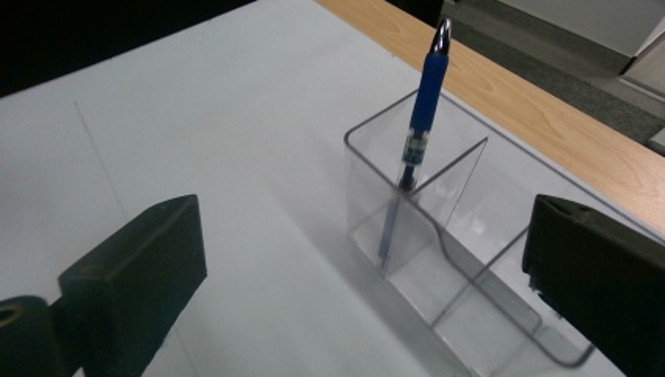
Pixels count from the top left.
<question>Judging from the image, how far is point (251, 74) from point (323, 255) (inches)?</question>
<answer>around 8.6 inches</answer>
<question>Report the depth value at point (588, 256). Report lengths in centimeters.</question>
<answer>around 7.2 centimeters</answer>
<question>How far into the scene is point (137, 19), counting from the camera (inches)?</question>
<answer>around 16.8 inches</answer>
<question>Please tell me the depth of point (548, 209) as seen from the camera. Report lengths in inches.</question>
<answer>around 3.3 inches</answer>
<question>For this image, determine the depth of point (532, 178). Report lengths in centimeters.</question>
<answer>around 15.6 centimeters</answer>
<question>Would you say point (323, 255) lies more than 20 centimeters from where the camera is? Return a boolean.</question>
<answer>true</answer>
